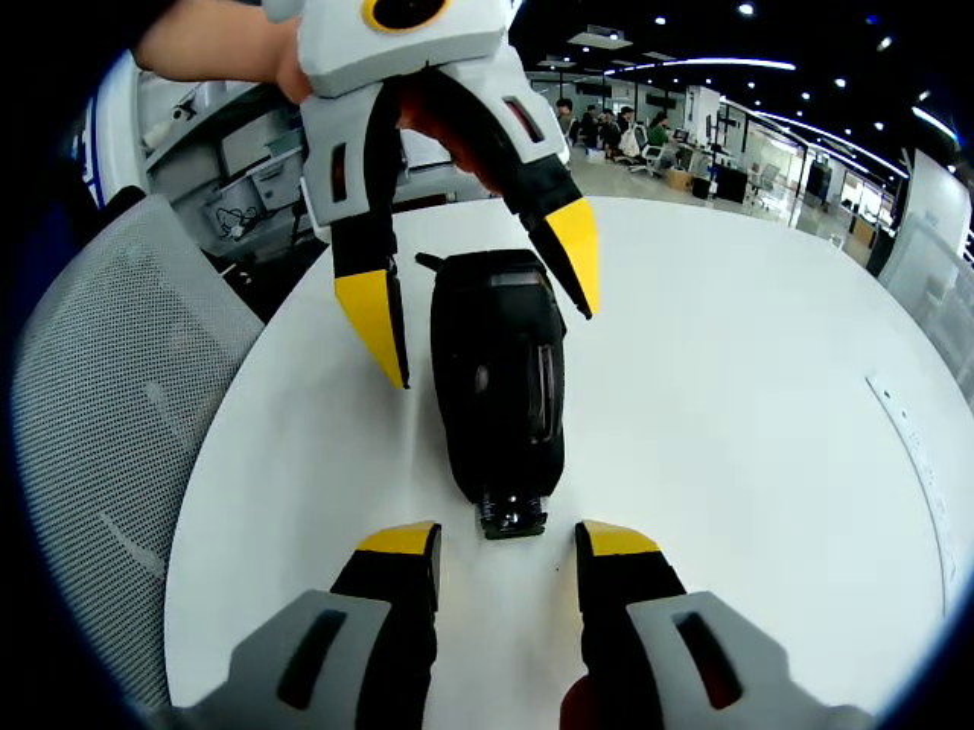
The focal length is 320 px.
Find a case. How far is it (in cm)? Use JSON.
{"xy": [496, 365], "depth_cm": 10.1}
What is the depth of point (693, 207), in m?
0.455
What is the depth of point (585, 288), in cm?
12.0
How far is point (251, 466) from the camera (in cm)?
14.9
